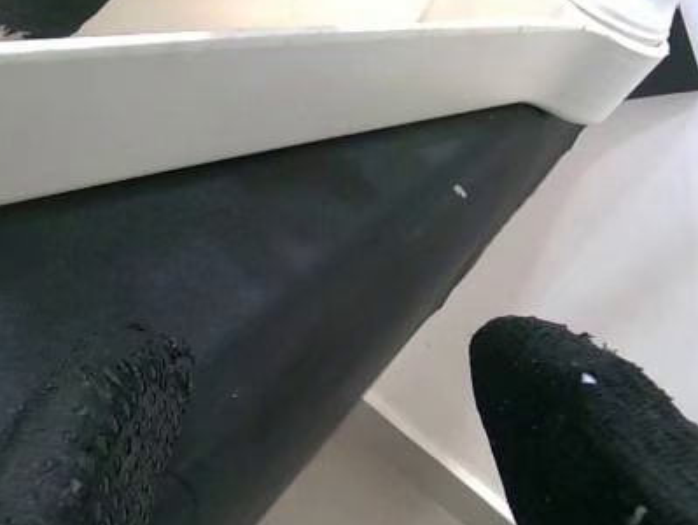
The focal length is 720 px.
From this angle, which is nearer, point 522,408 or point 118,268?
point 522,408

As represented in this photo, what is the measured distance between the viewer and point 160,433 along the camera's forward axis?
0.084m

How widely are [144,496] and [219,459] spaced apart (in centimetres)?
6.1

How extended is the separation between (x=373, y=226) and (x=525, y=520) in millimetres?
129

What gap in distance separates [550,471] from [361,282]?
0.376 feet

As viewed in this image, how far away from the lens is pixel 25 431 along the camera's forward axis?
63mm

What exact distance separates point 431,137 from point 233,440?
0.492 feet

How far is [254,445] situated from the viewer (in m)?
0.145

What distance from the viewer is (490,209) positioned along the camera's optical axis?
264 millimetres

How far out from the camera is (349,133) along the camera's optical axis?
0.225 m

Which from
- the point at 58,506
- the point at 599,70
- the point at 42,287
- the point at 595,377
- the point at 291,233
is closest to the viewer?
the point at 58,506

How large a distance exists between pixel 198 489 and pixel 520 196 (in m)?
0.203

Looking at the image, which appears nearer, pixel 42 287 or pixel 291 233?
pixel 42 287

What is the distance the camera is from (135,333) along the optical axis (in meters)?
0.088

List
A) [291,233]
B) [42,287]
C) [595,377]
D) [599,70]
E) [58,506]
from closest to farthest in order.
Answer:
[58,506] → [595,377] → [42,287] → [291,233] → [599,70]

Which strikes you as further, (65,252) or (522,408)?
(65,252)

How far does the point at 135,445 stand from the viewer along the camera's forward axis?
0.236ft

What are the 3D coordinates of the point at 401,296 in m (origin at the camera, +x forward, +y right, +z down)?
(0.208, 0.014, 0.010)

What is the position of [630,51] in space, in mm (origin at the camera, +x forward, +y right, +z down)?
(309, 114, -86)

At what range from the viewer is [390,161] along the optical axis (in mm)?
231

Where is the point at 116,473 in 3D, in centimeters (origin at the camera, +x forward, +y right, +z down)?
(6.5, -2.2, 2.0)

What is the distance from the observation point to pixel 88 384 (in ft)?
0.230
